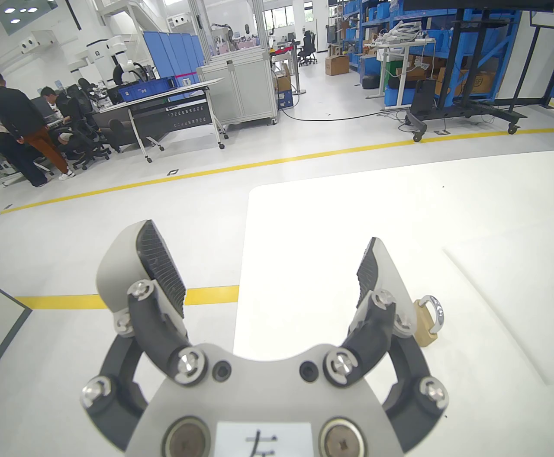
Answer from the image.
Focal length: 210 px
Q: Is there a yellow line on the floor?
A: Yes, there is.
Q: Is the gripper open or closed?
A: The gripper is open.
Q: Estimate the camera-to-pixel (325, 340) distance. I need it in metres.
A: 0.26 metres
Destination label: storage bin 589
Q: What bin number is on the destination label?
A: The destination label says bin 589.
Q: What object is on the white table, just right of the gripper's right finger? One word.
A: Padlock
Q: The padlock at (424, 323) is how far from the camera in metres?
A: 0.22 metres
